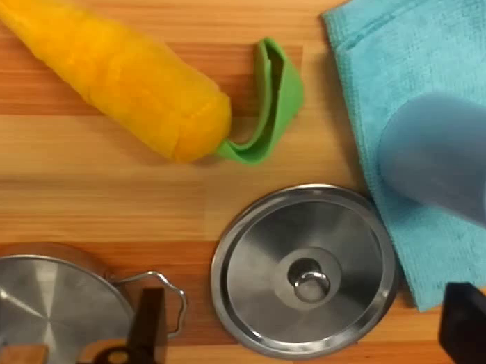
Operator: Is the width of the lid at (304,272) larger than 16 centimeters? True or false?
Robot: false
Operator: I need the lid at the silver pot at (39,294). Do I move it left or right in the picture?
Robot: left
